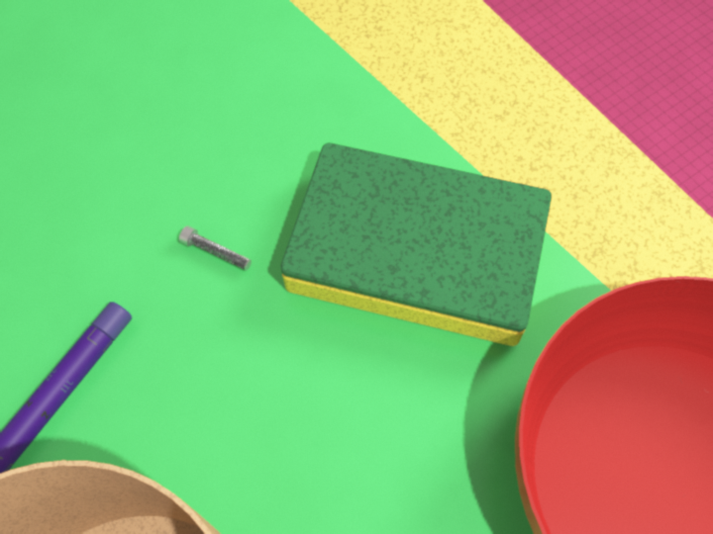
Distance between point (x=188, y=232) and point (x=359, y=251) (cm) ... 8.8
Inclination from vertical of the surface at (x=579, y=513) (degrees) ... 90
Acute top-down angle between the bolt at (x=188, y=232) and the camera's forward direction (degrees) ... 59
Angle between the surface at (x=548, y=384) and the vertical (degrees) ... 27
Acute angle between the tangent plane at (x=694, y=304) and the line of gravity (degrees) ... 11
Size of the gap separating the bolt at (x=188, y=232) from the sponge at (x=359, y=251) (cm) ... 1.9
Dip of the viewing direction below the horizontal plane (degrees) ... 64
